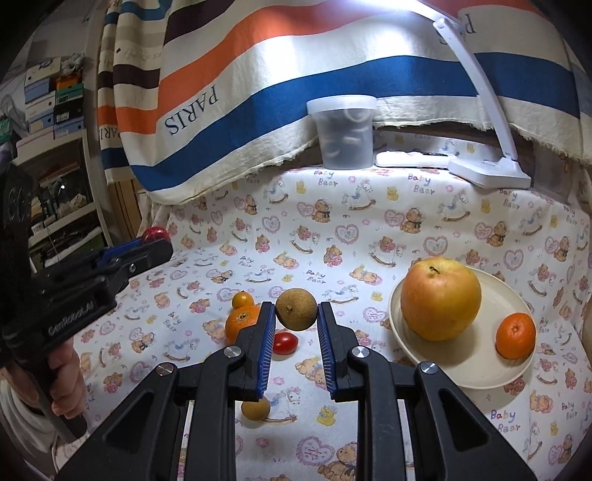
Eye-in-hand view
Prompt: Need the farther of the spot at (451, 282) and the spot at (459, 149) from the camera.
Response: the spot at (459, 149)

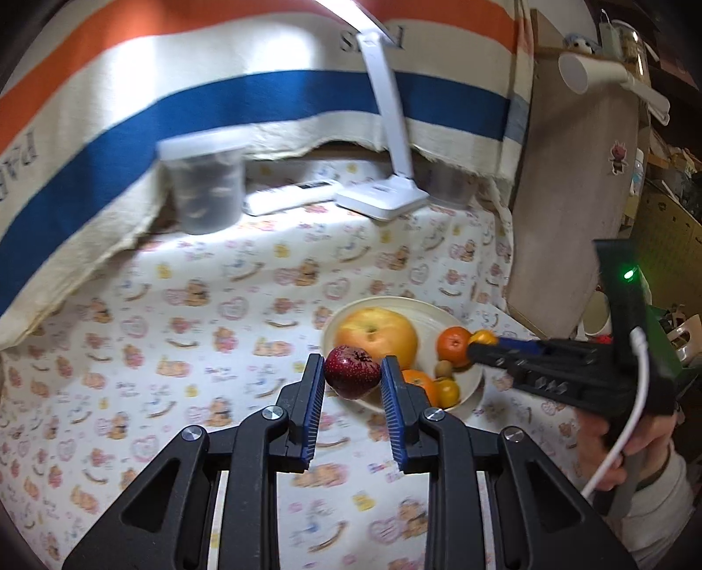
Prompt: Need the farther of the spot at (422, 292) and the spot at (127, 355) from the camera.
Response: the spot at (422, 292)

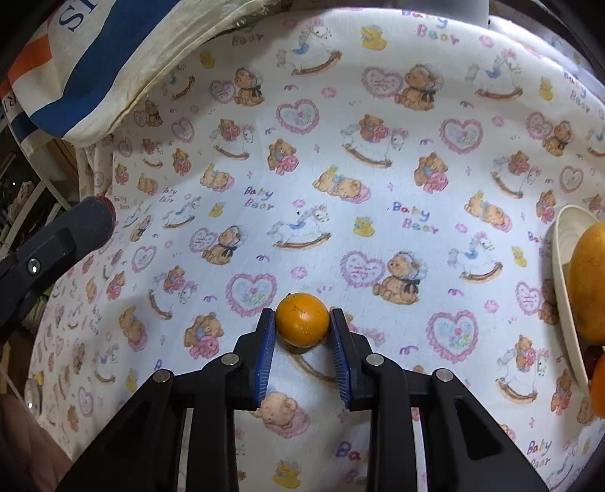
Prompt: Need the farther of the spot at (123, 369) and the spot at (223, 119) from the camera.
Response: the spot at (223, 119)

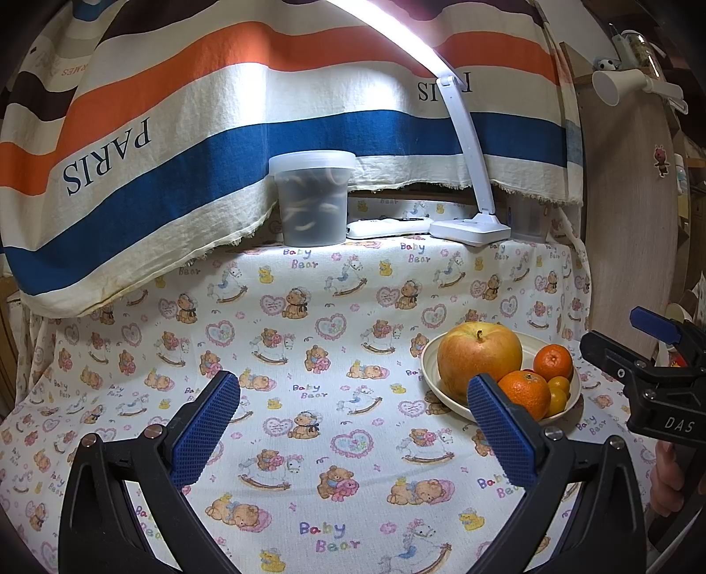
Prompt: Need the farther of the spot at (189, 161) and the spot at (524, 377) from the camera.
Response: the spot at (189, 161)

